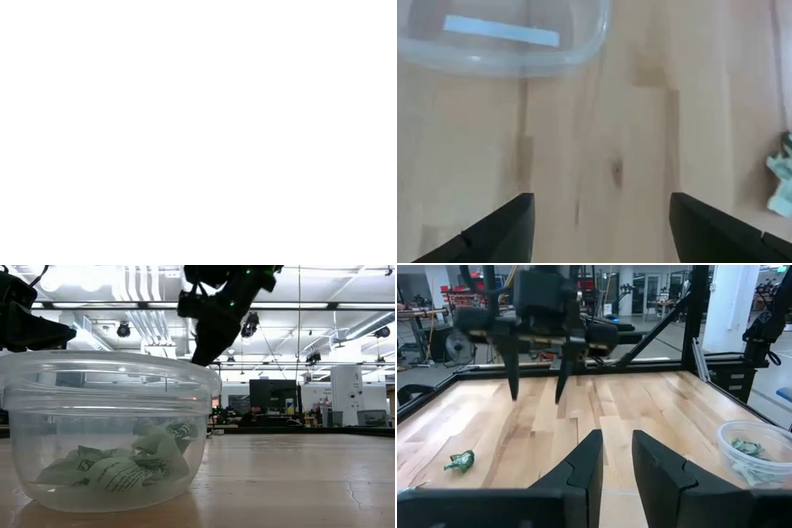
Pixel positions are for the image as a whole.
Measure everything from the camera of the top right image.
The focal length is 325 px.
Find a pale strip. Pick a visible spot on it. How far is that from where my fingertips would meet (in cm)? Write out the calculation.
Where the fingertips would meet: at (609, 210), depth ≈ 10.9 cm
Pale strip: at (503, 31), depth ≈ 23.5 cm
Ahead = object depth - fingertip depth = 23.5 - 10.9 = 12.6 cm
Right of the fingertips ≈ -6.4 cm
Down from the fingertips ≈ -10.9 cm
Total distance = √(ahead² + right² + down²) = √(12.6² + (-6.4)² + (-10.9)²) = 17.8 cm
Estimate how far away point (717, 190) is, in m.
0.243
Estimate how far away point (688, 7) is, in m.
0.267
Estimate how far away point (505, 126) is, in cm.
22.5
